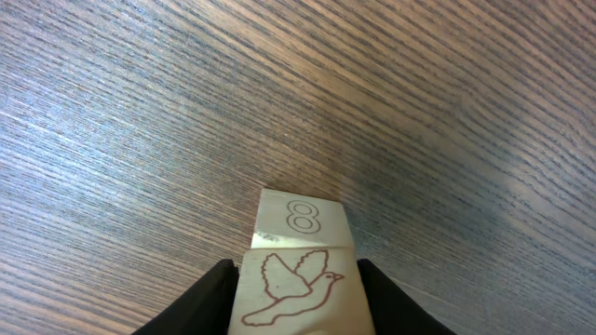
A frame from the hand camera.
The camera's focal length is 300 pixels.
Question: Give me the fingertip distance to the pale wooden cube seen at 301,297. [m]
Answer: Something like 0.026 m.

